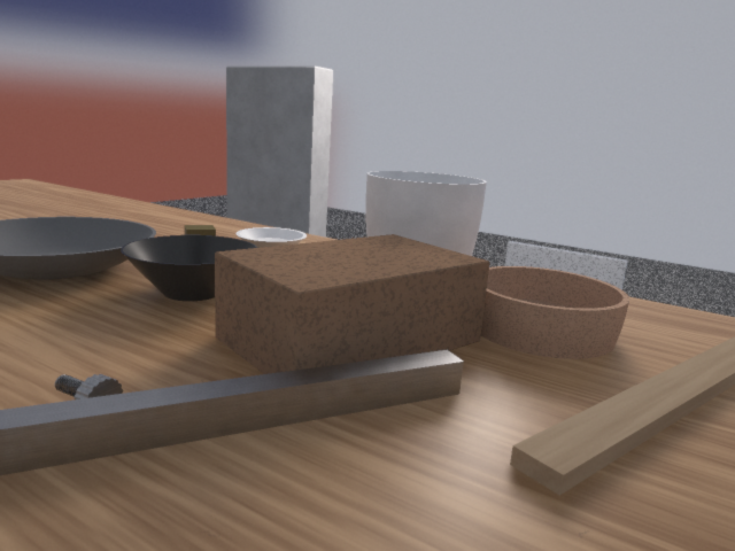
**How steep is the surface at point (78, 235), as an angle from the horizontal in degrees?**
37

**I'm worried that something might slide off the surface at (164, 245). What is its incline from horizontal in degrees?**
53

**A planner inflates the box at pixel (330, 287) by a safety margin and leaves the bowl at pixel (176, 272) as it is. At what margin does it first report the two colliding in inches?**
1.8

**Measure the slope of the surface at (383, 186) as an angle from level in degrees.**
90

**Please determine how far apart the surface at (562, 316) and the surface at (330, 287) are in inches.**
6.0

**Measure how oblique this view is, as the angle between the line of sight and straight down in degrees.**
75

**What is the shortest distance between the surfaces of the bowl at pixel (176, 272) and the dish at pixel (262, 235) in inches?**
4.0

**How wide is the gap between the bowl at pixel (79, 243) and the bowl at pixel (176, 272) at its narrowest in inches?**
0.4

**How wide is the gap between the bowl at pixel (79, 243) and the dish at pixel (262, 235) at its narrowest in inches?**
3.7

